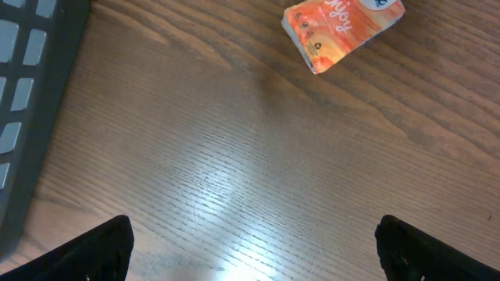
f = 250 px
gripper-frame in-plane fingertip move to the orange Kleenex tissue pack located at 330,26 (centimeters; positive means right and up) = [+5.6, +6.6]
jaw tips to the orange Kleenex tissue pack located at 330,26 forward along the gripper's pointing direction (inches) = 4.9
